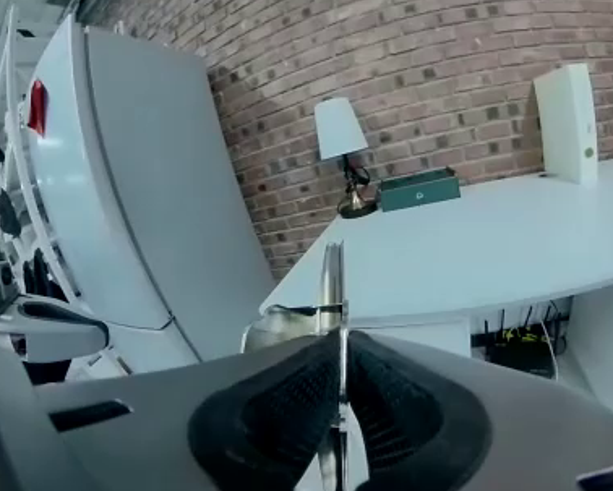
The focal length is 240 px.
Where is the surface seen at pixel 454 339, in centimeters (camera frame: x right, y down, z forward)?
(24.6, 16.9, 36.5)

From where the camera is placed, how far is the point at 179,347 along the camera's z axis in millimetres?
634

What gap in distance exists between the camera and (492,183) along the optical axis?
638 mm

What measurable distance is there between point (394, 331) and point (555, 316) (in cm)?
86.7

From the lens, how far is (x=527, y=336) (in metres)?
0.777

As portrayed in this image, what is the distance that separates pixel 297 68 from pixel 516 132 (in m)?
0.808

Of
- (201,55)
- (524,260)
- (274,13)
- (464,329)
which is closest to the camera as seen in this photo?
(524,260)

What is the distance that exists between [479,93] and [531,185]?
34.5cm

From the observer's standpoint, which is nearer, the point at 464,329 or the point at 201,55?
the point at 464,329

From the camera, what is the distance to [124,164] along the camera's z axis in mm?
543

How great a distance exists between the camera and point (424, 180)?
67.4 centimetres

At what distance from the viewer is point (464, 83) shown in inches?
22.65

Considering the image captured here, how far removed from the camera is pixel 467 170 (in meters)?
0.692

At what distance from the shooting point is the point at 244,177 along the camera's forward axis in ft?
3.388

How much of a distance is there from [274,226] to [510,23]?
1.188 meters

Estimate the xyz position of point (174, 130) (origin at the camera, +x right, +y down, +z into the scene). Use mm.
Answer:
(-429, -348, 691)

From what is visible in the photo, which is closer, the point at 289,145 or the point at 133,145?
the point at 133,145

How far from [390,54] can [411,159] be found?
37.1cm

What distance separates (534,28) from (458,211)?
710 mm

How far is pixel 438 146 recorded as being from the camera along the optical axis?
0.698m

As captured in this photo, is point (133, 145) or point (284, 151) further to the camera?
point (284, 151)

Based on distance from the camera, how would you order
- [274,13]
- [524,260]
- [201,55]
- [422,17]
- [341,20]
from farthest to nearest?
[201,55] → [274,13] → [341,20] → [422,17] → [524,260]

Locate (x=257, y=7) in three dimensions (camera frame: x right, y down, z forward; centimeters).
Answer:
(-23.2, -90.5, 69.4)
